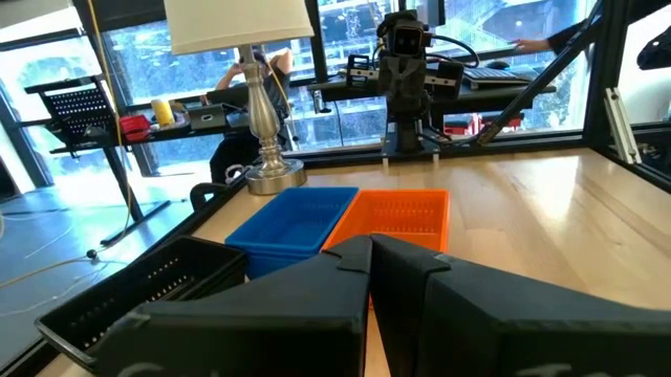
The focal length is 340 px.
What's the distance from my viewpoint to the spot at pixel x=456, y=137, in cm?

82 cm

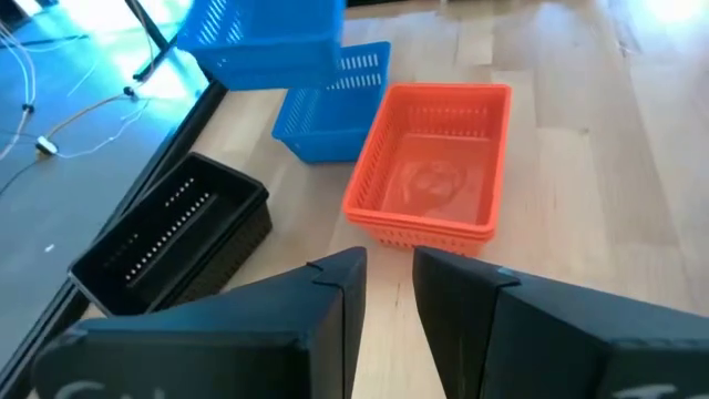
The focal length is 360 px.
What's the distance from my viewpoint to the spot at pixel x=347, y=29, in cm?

60 cm

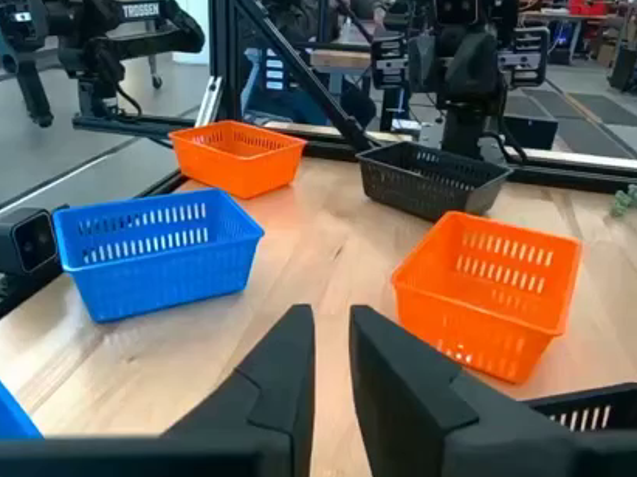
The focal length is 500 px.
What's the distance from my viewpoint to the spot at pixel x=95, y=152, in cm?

320 cm

